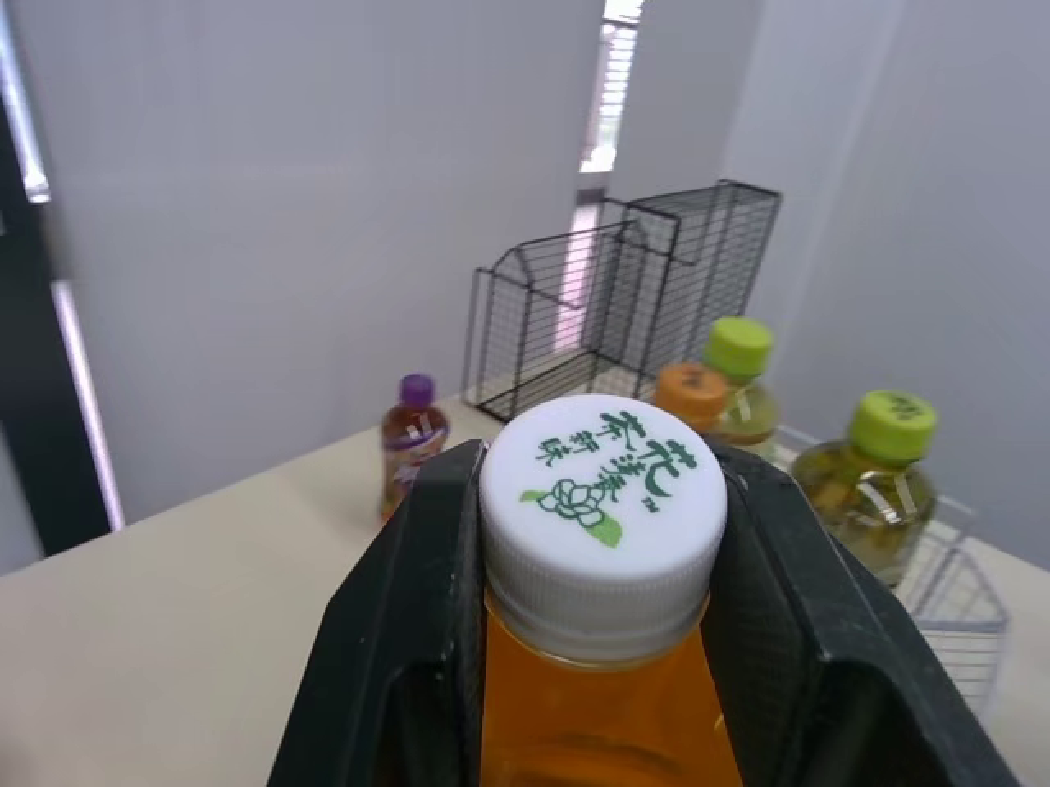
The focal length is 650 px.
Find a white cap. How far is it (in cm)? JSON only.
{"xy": [602, 492], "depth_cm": 7.9}
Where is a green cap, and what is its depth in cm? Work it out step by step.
Pixel: (894, 422)
Endpoints: (880, 458), (905, 392)
Size in pixels = √((905 − 880)² + (458 − 392)²) = 71 px
Actual size ≈ 3.1 cm
Distance from the camera = focal length × actual size ÷ size in pixels = 650 × 3.1 ÷ 71 = 28.4 cm
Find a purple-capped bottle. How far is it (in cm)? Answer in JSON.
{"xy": [414, 425], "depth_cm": 54.9}
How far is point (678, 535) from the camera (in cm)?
7.4
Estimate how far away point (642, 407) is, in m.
0.09
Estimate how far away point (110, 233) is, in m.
0.62
